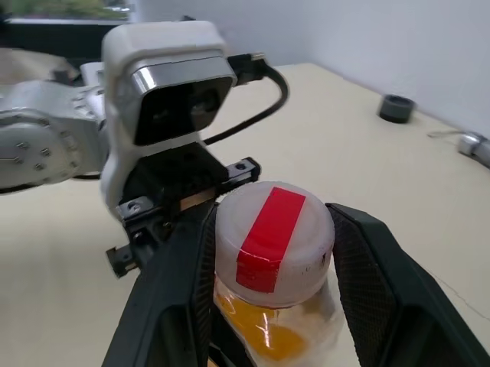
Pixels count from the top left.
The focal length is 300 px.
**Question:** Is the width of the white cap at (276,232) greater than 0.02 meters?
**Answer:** Yes

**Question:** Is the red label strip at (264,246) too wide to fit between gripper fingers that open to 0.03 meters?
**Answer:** No

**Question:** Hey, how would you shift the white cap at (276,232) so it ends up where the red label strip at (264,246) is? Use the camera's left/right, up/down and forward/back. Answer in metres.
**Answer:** Left by 0.004 meters, down by 0.003 meters, back by 0.004 meters

